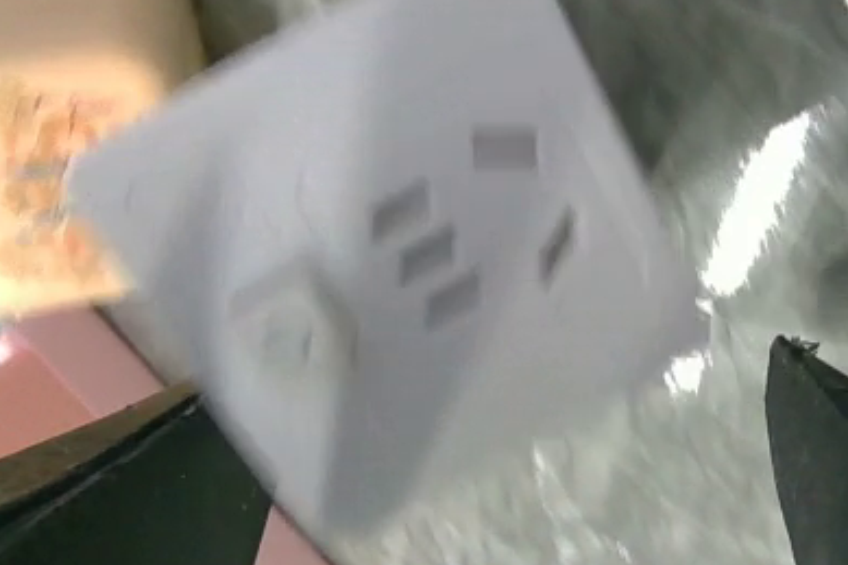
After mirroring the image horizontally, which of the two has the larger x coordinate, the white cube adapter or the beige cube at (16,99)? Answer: The beige cube.
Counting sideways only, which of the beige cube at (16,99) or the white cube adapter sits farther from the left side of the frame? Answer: The white cube adapter.
